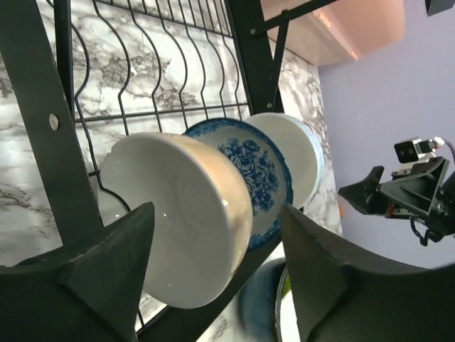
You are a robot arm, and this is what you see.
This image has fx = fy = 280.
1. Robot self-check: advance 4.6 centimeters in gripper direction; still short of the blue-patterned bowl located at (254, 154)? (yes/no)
yes
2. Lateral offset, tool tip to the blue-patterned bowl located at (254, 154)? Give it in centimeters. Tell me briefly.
Estimate: 3.1 centimeters to the right.
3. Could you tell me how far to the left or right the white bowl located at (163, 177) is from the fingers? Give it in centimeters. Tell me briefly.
Roughly 3.7 centimeters to the left.
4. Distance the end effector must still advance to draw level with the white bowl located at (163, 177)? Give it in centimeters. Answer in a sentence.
It's 3.6 centimeters.
